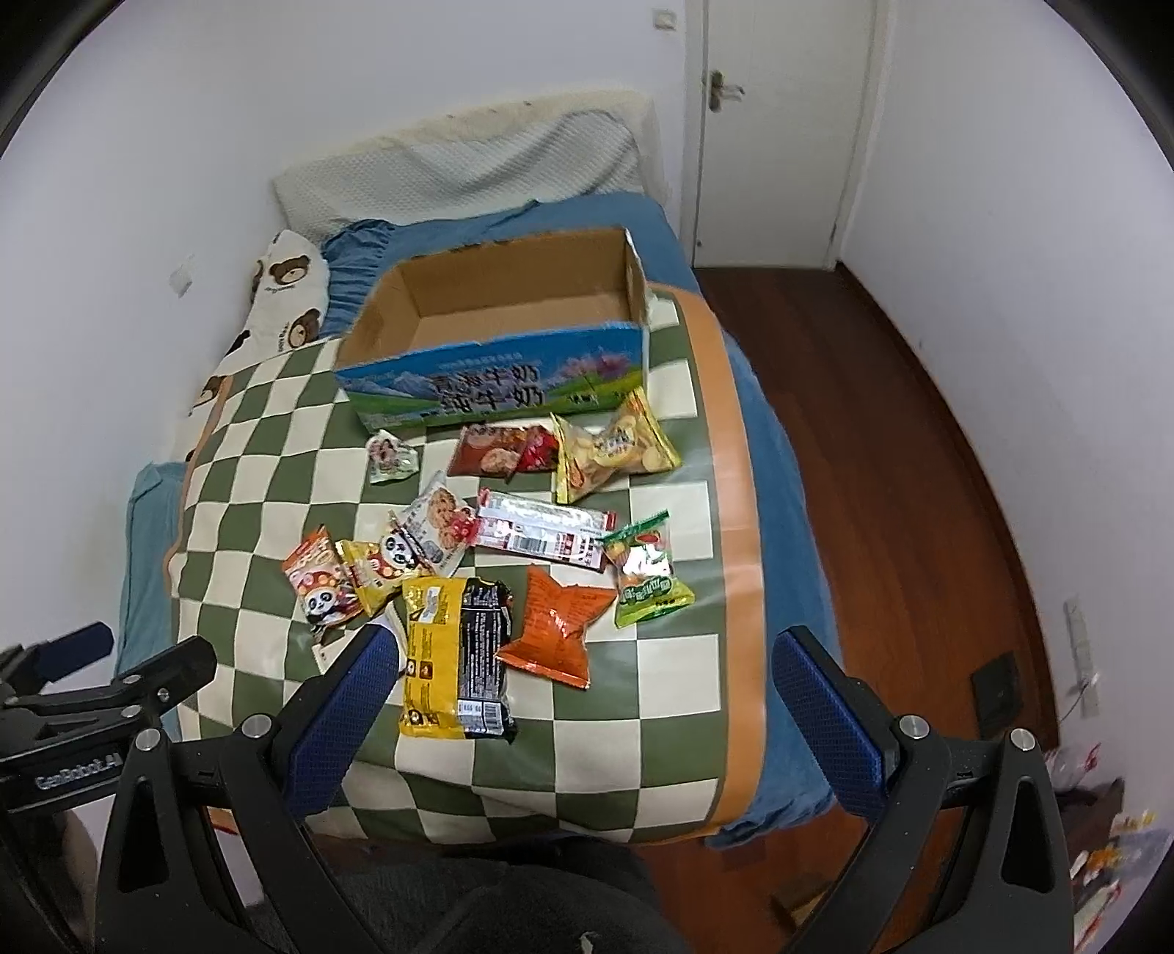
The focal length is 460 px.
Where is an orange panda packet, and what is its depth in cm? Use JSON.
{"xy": [552, 647], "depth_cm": 38.6}
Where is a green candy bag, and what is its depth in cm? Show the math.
Pixel: (642, 555)
Opposite edges: (628, 526), (657, 617)
Size in pixels = √((657 − 628)² + (617 − 526)²) = 96 px
Real size ≈ 9.3 cm
Distance from the camera = focal length × real size ÷ size in pixels = 460 × 9.3 ÷ 96 = 44.6 cm
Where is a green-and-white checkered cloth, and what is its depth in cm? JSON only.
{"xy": [625, 759], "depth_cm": 38.2}
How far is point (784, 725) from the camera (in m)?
0.394
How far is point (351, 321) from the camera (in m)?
1.219
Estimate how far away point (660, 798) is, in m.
0.379
